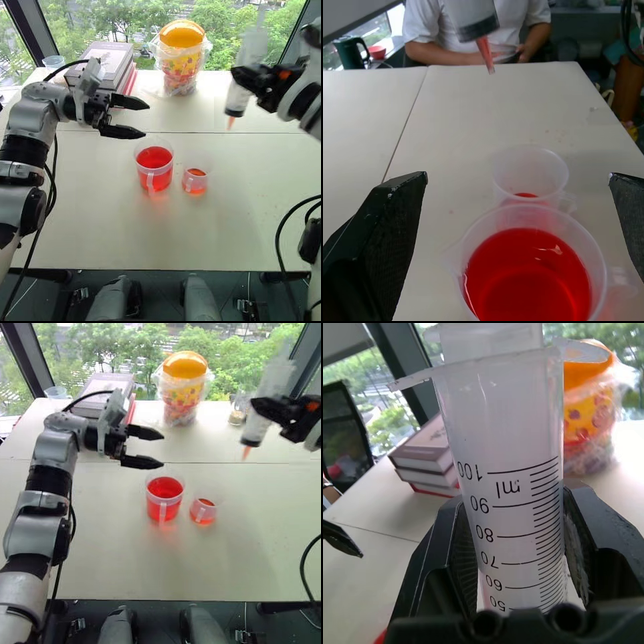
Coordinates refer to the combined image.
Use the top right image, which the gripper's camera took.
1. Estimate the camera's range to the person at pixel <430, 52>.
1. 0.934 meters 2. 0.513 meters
1. 0.934 meters
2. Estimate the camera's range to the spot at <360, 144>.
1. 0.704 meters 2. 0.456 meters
2. 0.456 meters
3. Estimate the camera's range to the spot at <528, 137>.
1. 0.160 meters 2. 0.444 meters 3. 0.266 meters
2. 0.444 meters
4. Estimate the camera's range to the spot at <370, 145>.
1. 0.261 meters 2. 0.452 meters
2. 0.452 meters
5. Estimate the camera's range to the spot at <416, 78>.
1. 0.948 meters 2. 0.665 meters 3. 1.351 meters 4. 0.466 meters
2. 0.665 meters
